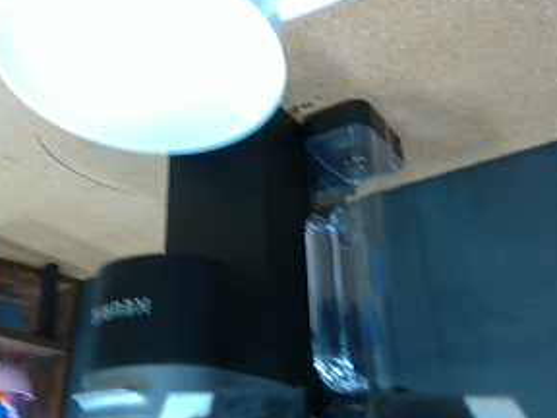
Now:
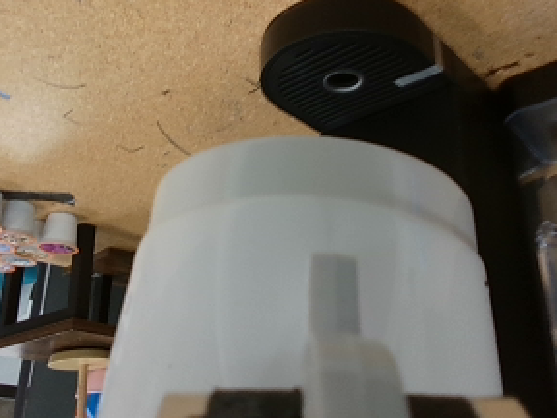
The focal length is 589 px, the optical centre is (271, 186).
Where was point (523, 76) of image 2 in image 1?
[317, 113]
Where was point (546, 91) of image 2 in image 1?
[330, 124]
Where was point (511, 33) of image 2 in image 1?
[301, 80]
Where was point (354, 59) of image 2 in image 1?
hidden
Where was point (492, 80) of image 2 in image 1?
[296, 114]
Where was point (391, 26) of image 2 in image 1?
hidden
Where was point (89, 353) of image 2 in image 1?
out of view
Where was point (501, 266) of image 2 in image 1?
[284, 243]
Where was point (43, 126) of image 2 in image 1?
out of view
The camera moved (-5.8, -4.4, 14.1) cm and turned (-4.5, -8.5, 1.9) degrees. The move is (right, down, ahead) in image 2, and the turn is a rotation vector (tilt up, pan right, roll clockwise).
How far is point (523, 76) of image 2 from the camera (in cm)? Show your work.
Same point in image 1: (317, 113)
Lens distortion: small
Without the rotation = (317, 113) rotated by (4.5, 8.5, -1.9) degrees = (405, 60)
Parallax in x = 405 − 523 = -118 px
Pixels from centre = 405 − 271 = 134 px
Depth = (focal length × move right − pixels from centre × move ahead) / parallax = (589 × (-5.8) − 134 × 14.1) / (-118) = (-3416.2 − 1889.4) / (-118) = -5305.6 / (-118) = 45.0 cm
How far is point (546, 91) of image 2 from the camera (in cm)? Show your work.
Same point in image 1: (330, 124)
Lens distortion: small
Without the rotation = (330, 124) rotated by (4.5, 8.5, -1.9) degrees = (419, 71)
Parallax in x = 419 − 546 = -127 px
Pixels from centre = 419 − 271 = 148 px
Depth = (focal length × move right − pixels from centre × move ahead) / parallax = (589 × (-5.8) − 148 × 14.1) / (-127) = (-3416.2 − 2086.8) / (-127) = -5503 / (-127) = 43.3 cm
